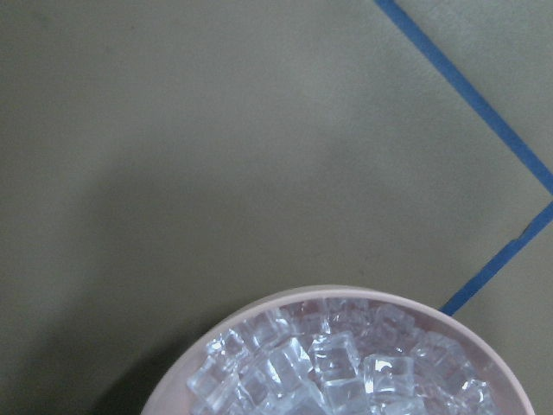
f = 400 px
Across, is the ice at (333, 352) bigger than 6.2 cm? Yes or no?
no

